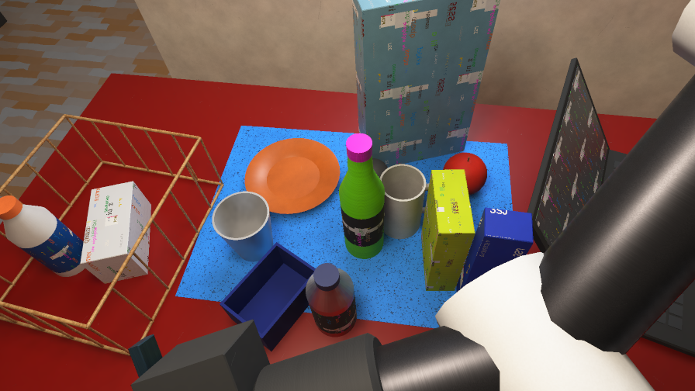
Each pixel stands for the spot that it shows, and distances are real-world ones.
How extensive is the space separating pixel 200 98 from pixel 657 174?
2.830 ft

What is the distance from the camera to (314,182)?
29.68 inches

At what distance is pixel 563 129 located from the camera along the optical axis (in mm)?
591

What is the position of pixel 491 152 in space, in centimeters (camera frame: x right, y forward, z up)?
(25.5, 77.5, 7.6)

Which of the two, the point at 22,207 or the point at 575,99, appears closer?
the point at 22,207

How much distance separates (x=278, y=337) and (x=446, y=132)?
0.416 m

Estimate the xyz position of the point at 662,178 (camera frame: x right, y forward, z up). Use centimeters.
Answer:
(12.4, 17.3, 0.7)

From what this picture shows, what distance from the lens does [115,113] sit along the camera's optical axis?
89.0cm

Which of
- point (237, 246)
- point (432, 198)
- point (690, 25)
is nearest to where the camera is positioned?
point (690, 25)

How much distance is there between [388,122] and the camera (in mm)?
678

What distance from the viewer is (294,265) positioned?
642 mm

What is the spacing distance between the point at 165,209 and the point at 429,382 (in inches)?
25.88

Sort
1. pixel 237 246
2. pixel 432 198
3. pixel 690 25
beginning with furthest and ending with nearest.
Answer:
pixel 237 246
pixel 432 198
pixel 690 25

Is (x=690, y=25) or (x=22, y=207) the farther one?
(x=22, y=207)

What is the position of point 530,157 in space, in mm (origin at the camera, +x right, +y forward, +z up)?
(319, 764, 66)

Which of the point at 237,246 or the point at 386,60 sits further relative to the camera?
the point at 237,246

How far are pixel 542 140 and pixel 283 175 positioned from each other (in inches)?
18.38

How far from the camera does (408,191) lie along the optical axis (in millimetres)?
682

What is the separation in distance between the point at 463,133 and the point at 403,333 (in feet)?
1.134

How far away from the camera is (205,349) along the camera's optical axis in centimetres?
21.3

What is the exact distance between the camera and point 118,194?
681 millimetres

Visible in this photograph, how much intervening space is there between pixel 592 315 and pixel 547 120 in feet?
2.348

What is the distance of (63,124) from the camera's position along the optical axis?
221.9cm
